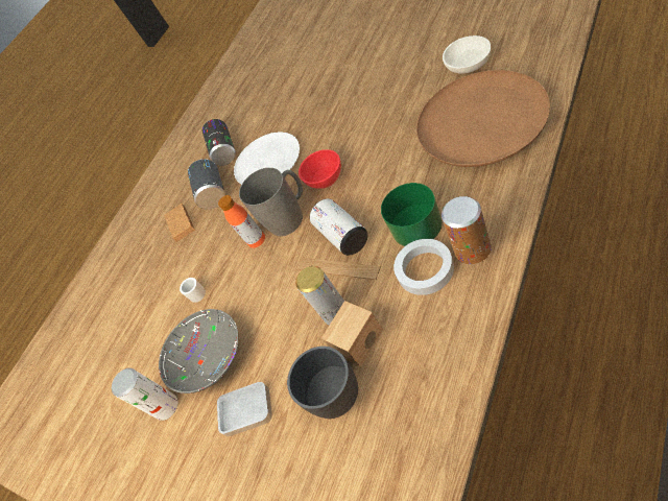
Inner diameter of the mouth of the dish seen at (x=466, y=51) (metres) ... 0.103 metres
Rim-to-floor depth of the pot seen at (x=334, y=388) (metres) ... 0.063 metres
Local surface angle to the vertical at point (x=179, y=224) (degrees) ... 90°
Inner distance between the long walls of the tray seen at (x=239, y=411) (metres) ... 0.067 metres
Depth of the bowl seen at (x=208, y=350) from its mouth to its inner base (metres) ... 0.042 metres
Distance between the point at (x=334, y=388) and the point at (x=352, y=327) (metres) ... 0.112 metres
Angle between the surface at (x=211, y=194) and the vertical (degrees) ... 0°
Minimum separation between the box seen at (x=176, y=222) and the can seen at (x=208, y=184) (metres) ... 0.040 metres
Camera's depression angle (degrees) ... 49°
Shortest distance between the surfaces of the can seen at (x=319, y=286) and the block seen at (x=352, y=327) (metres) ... 0.016 metres
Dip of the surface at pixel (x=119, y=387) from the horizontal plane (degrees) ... 2°
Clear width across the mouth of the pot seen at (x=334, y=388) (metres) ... 0.099 metres
